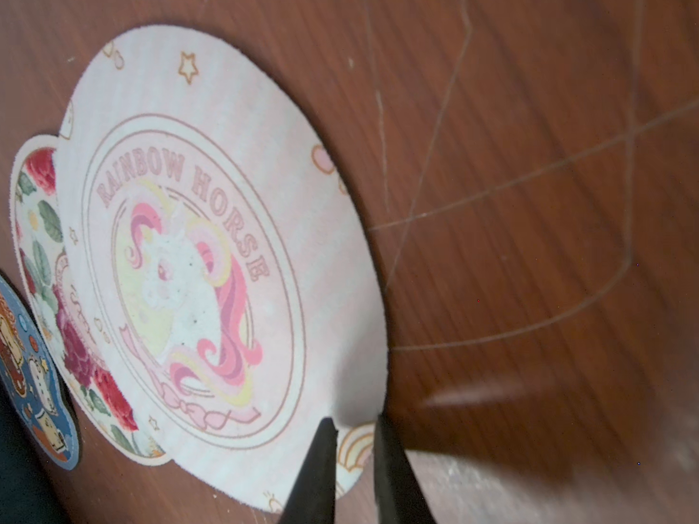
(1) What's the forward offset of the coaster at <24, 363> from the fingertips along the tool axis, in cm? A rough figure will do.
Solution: 14 centimeters.
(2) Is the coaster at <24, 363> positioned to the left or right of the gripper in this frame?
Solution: Left.
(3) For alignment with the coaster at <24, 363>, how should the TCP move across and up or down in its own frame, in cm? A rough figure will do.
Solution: 29 centimeters left, 12 centimeters down.
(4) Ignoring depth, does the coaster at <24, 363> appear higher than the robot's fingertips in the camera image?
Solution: Yes.
